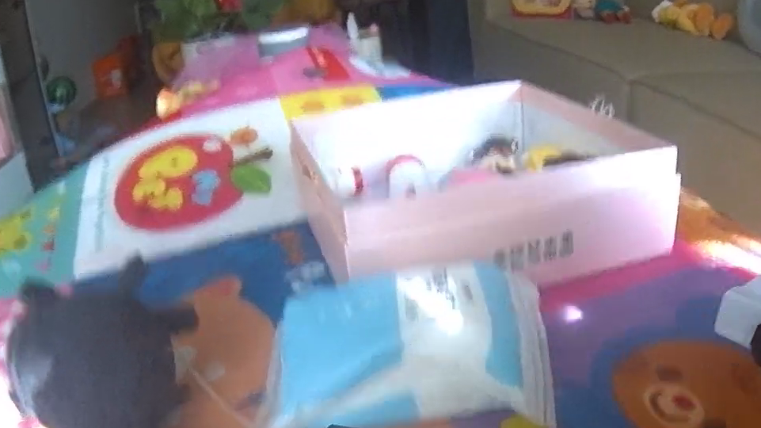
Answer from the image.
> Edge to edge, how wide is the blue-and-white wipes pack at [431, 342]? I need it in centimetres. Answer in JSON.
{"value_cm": 6.4}
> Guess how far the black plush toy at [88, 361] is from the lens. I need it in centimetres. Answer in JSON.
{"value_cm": 20.5}
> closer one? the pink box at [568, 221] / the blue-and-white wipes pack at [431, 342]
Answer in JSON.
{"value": "blue-and-white wipes pack"}
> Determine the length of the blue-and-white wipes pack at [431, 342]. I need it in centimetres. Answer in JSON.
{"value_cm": 11.4}
